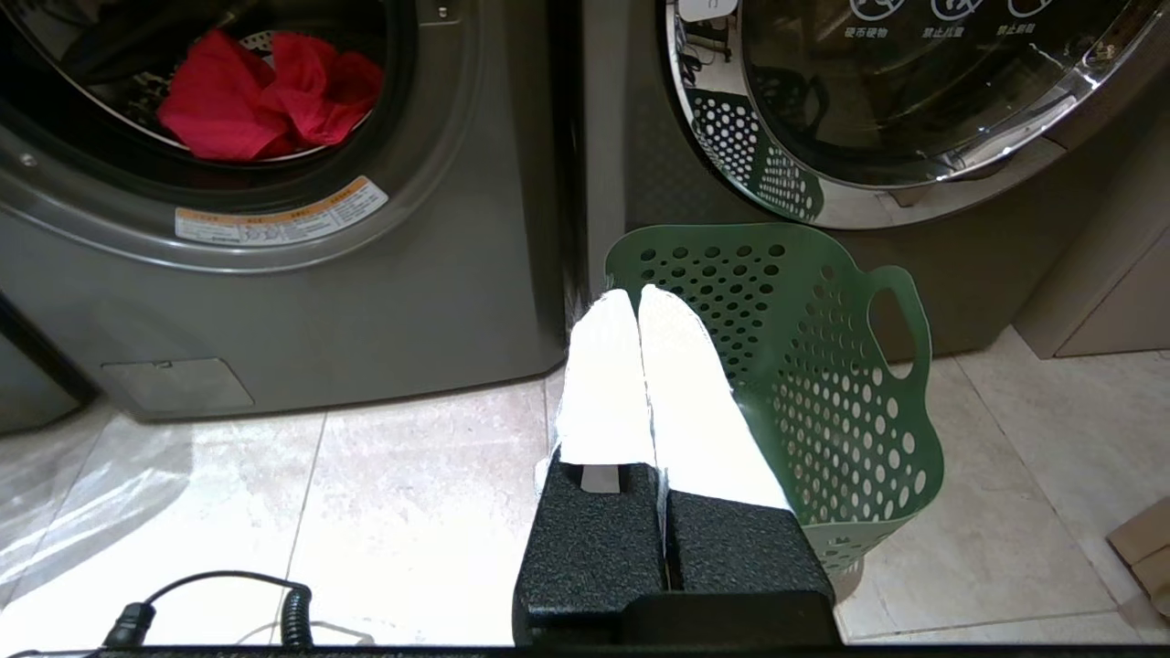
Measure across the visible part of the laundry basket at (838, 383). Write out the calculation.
Real span ≈ 36.1 cm
Edge pixels: (720, 224), (927, 503)
Span in the image = √((927 - 720)² + (503 - 224)²) = 347 px
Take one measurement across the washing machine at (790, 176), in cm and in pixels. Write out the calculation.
Real span ≈ 62.3 cm
Edge pixels: (584, 176), (1110, 176)
Span in the image = 1110 - 584 = 526 px
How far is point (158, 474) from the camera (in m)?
0.817
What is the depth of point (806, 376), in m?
0.749
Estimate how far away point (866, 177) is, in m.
0.647
